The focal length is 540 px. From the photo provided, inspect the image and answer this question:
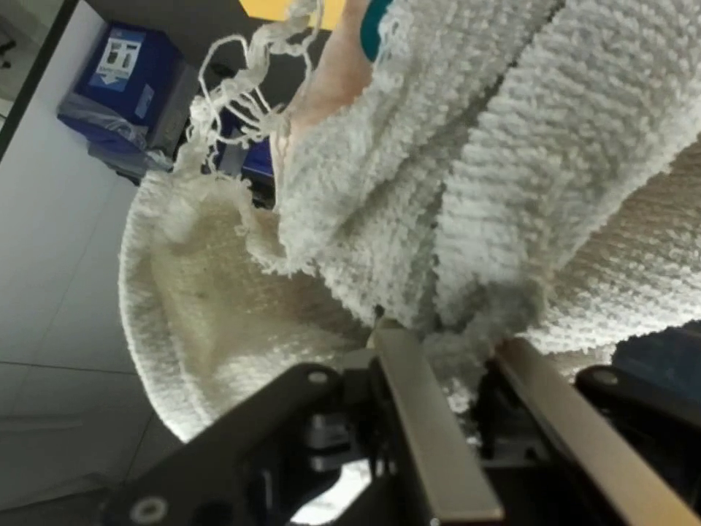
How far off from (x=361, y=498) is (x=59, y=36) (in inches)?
152.55

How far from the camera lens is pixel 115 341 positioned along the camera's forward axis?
14.112 feet

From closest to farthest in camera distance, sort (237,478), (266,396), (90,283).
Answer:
(237,478) → (266,396) → (90,283)

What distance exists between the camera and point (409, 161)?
0.13 metres

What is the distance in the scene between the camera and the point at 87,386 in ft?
13.73

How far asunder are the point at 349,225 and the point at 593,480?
3.18 inches

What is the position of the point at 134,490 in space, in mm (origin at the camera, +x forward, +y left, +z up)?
(83, 34, -36)

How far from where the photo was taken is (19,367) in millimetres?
3574

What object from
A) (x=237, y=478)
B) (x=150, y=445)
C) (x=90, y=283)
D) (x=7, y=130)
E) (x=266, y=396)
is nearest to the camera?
(x=237, y=478)

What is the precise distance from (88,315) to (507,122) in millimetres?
4377

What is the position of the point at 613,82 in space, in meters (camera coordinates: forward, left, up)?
(0.110, -0.053, 0.036)

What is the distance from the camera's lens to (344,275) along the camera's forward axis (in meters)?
0.14

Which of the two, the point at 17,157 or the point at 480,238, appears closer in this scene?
the point at 480,238

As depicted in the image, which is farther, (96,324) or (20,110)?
(96,324)

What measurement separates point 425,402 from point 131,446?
5.42 meters

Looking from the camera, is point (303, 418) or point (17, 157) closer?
point (303, 418)

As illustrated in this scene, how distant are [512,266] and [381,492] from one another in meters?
0.06

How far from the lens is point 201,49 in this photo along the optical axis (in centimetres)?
328.4

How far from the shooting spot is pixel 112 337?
14.008ft

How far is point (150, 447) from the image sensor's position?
503.8 centimetres

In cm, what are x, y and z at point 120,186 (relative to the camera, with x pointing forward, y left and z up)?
(392.5, 171.1, 56.9)

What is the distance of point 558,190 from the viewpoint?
0.12m

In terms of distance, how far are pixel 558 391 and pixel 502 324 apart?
2.1 cm
